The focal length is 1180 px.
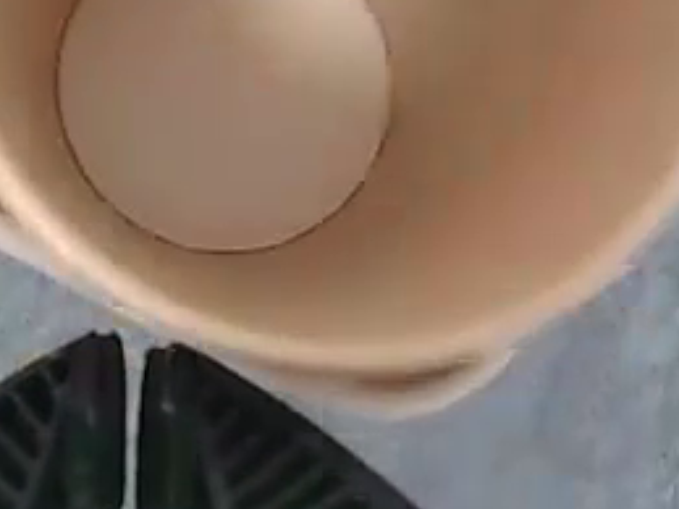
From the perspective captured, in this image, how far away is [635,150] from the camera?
122 millimetres

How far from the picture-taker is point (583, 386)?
12.49 inches

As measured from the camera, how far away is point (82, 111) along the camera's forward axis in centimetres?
17.3

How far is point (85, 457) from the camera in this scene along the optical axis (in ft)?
0.390

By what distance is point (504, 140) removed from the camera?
14.8cm

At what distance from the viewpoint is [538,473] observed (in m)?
0.313

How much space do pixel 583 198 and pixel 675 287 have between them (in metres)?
0.209

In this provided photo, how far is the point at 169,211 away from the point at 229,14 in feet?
0.103

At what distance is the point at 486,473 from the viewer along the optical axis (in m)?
0.310

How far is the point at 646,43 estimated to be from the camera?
0.124m

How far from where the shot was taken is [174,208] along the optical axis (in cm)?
17.6

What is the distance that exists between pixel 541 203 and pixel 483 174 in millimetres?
18

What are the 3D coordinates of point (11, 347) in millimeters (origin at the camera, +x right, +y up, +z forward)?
(-78, -22, 277)

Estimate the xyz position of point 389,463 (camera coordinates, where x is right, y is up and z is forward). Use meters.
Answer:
(0.012, -0.052, 0.303)

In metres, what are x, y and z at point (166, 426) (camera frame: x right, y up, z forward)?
(-0.018, -0.017, 0.120)
